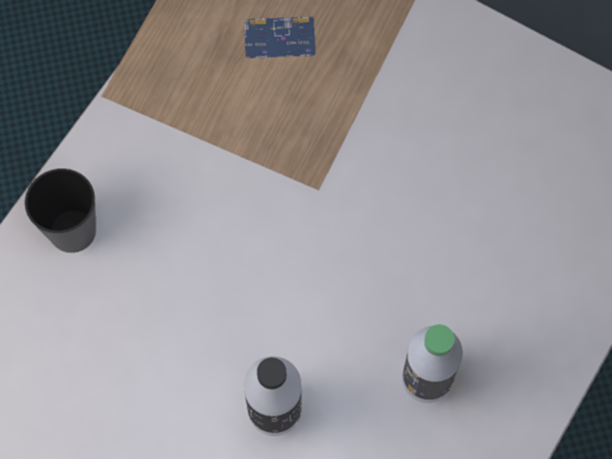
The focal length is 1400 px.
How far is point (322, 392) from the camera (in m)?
1.555
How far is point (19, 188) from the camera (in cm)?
243.4
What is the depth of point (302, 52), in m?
1.707
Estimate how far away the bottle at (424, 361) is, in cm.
145.4
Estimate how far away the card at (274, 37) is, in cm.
170.4
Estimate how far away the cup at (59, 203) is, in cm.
164.2
